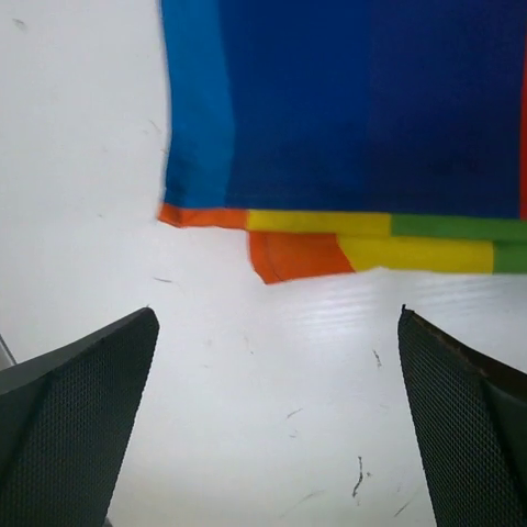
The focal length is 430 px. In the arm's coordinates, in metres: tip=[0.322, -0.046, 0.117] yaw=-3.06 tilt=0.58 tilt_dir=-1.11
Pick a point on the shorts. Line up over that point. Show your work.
Shorts: pixel (380, 109)
Where the gripper would land: (317, 250)
Offset right in the image ~ 0.026 m
Offset up in the image ~ 0.068 m
Image right, in the arm's axes = (cos(yaw), sin(yaw)) = (cos(-3.06), sin(-3.06)) = (-0.997, -0.082)
Image up, in the arm's axes = (-sin(yaw), cos(yaw)) = (0.082, -0.997)
Move = offset right * image right + offset up * image up = 0.026 * (-0.997, -0.082) + 0.068 * (0.082, -0.997) = (-0.020, -0.070) m
New position = tip + move = (0.322, -0.046) + (-0.020, -0.070) = (0.302, -0.116) m
Length of the move = sqrt((-0.020)**2 + (-0.070)**2) = 0.073 m
Lined up already (within 0.02 m)? 0.073 >= 0.02, so no
